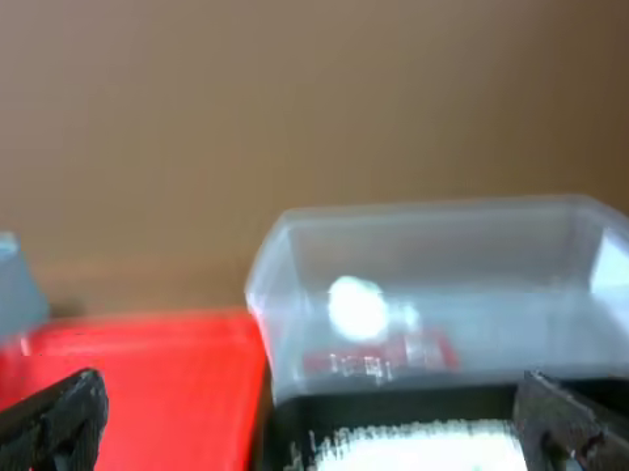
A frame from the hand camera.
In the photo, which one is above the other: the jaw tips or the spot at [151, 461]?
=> the jaw tips
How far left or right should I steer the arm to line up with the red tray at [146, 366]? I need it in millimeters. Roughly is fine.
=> 165 mm to the left
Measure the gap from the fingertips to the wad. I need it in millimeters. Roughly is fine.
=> about 325 mm
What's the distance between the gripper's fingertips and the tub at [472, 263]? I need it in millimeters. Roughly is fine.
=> about 404 mm
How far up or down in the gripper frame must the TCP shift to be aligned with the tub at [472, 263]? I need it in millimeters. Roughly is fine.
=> 148 mm down
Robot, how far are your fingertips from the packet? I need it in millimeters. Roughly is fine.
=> about 287 mm
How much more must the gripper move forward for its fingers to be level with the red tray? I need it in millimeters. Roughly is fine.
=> about 256 mm
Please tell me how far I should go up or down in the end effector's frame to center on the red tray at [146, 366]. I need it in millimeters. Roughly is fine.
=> 224 mm down
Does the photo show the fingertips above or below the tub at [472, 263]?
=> below
